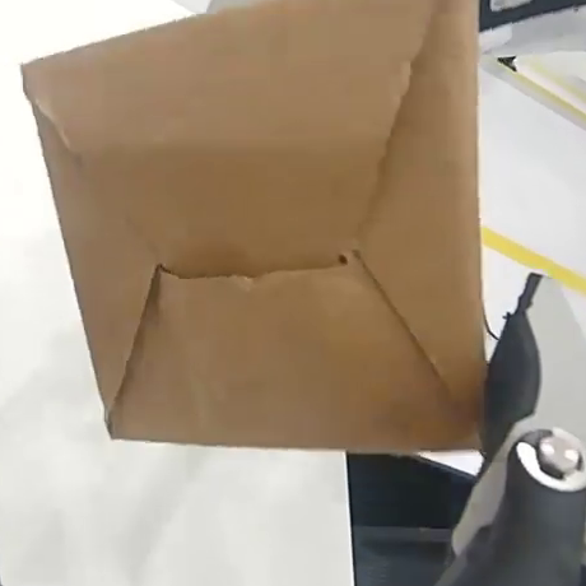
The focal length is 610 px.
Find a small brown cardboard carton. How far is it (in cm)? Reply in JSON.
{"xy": [266, 180], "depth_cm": 11.0}
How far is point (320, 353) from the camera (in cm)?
12.1
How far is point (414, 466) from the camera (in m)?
0.780
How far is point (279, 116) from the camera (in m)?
0.104
